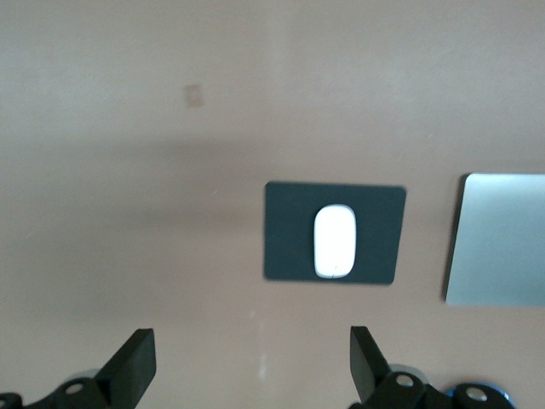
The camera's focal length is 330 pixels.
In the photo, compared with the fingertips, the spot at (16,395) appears lower.
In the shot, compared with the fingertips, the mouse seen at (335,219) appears higher.
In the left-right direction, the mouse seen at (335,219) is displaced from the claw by 3.9 in to the right.
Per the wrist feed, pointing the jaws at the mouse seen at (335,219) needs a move up.
